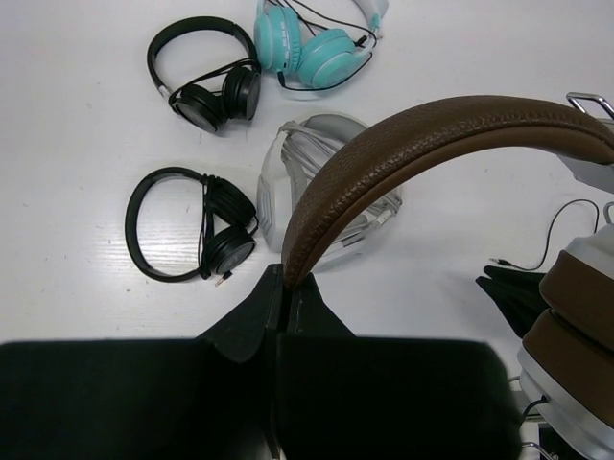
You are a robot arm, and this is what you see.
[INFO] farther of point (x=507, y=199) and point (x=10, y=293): point (x=507, y=199)
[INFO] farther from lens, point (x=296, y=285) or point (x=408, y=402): point (x=296, y=285)
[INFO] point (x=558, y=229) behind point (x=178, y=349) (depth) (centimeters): 56.9
